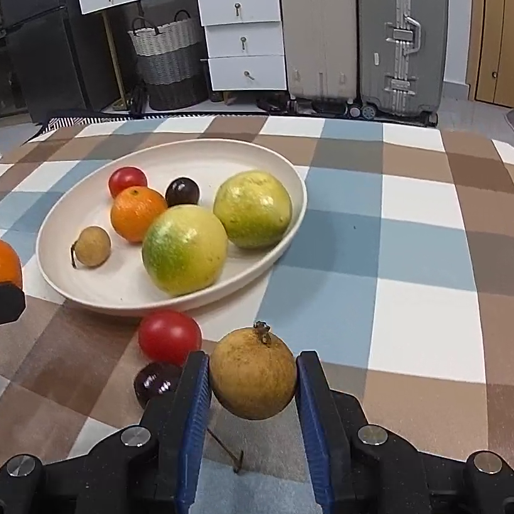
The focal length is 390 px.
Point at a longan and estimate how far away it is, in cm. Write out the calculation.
Location: (253, 374)
Endpoints: (232, 332), (274, 416)
Apparent size = √((274 − 232)² + (416 − 332)²) = 94 px
Physical size ≈ 2.8 cm
Distance = focal length × physical size ÷ apparent size = 390 × 2.8 ÷ 94 = 11.6 cm
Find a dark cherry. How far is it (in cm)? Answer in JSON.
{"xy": [156, 382], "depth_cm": 16.6}
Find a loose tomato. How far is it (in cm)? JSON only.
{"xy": [169, 336], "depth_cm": 18.0}
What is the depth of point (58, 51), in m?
1.665
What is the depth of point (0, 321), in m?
0.150
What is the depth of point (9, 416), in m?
0.176
